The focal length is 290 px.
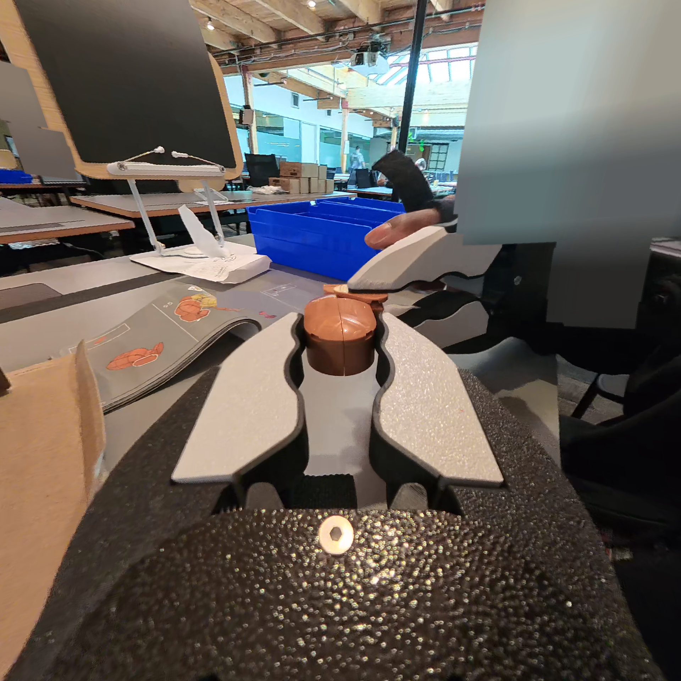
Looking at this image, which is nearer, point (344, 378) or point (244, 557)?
point (244, 557)

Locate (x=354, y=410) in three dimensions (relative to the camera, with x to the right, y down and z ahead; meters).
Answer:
(0.012, 0.061, 0.249)

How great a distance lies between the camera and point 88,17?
0.450m

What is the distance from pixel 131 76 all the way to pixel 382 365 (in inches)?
28.20

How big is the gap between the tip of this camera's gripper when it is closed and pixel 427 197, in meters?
0.105

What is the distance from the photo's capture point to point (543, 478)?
0.203ft

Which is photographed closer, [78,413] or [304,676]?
[304,676]

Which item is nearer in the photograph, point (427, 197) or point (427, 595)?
point (427, 595)

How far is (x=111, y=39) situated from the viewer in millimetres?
472

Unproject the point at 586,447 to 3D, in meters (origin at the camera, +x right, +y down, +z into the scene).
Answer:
(0.246, 0.107, 0.286)

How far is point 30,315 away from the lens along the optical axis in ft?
1.174

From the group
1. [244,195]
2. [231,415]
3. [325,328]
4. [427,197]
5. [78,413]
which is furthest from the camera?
[244,195]

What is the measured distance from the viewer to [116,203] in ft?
5.535

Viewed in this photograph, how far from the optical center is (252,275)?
1.661ft

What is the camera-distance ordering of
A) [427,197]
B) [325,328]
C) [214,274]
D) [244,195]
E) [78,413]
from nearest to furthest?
[325,328]
[427,197]
[78,413]
[214,274]
[244,195]

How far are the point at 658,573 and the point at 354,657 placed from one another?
0.245 metres

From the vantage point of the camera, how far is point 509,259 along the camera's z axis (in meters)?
0.171

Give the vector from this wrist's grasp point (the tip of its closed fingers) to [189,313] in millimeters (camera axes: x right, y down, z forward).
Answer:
(-165, -19, 170)

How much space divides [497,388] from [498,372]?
0.031 meters

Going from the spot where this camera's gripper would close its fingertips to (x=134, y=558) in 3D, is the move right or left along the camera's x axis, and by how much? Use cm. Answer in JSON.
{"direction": "left", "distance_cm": 3.5}

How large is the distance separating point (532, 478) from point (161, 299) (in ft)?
1.269

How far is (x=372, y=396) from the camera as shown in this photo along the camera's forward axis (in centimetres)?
26.6

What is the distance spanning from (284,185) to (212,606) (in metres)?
3.174

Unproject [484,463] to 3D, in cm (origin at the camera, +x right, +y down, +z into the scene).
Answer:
(3.3, 2.8, 6.5)

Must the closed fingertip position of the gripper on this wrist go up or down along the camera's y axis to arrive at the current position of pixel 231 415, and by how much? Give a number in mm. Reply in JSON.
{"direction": "down", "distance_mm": 31}

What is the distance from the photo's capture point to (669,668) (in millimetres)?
147

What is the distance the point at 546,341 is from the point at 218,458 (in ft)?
1.237
